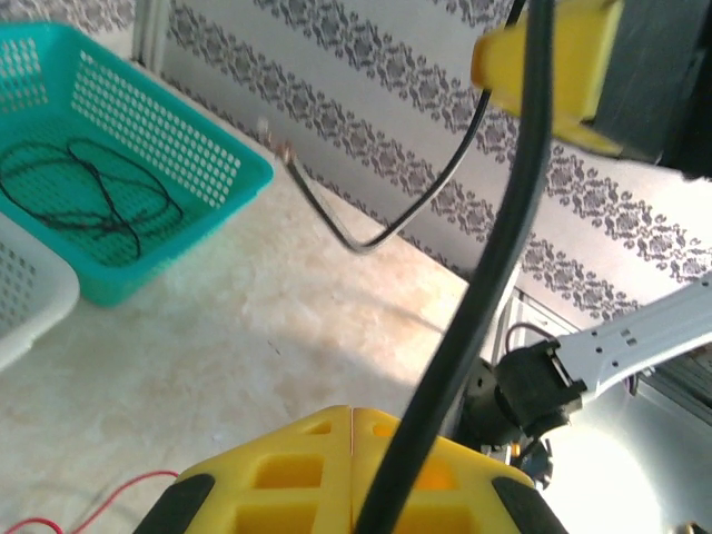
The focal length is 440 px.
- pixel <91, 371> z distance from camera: 0.40 metres.
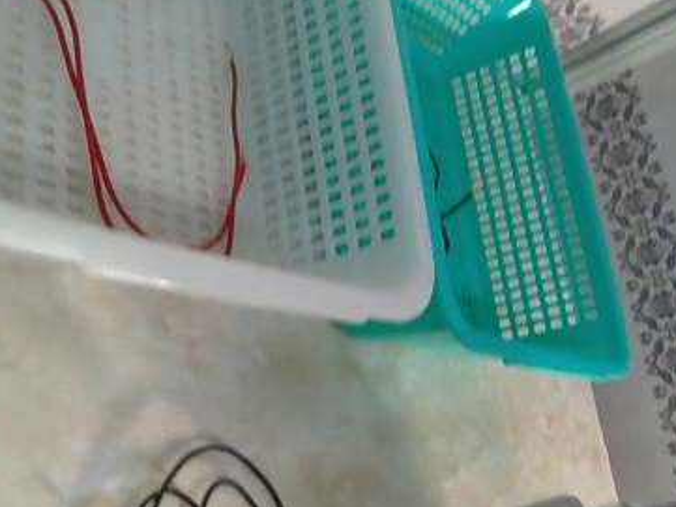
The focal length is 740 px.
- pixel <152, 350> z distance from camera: 0.36 metres.
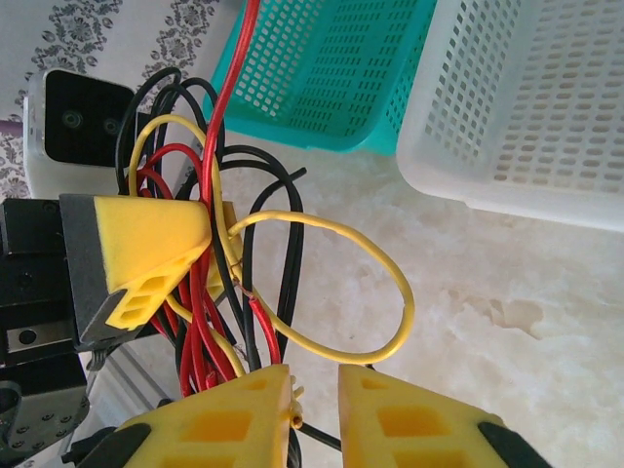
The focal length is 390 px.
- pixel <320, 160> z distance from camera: 0.48 metres.
